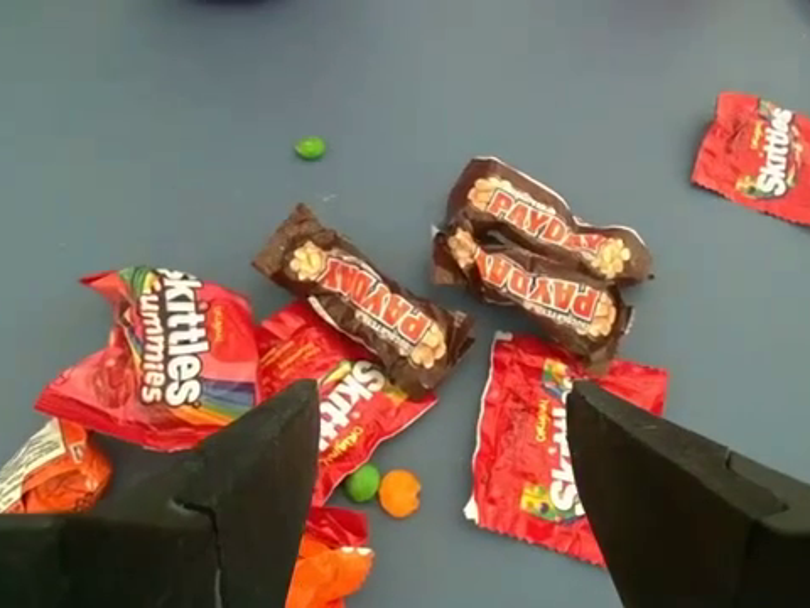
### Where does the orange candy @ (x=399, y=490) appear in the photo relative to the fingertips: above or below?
below

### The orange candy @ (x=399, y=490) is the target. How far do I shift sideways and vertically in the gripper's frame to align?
left: 0.010 meters and down: 0.077 meters

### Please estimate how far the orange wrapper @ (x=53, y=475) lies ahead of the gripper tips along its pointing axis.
0.049 meters

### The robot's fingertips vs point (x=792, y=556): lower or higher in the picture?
higher

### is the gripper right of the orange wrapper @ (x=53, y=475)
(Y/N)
Y

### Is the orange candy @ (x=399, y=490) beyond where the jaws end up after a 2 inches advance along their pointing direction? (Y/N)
Y

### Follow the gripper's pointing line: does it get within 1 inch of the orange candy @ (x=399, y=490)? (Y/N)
N

